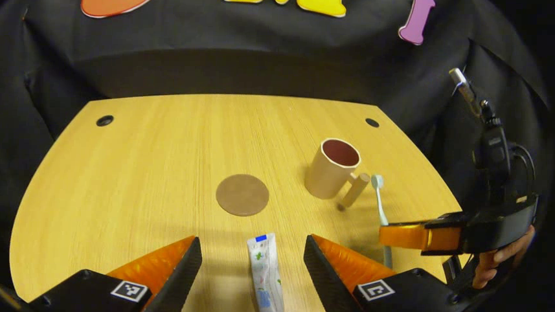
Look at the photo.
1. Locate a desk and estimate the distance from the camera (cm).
(153,147), 38.5 cm
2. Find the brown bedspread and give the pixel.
not found
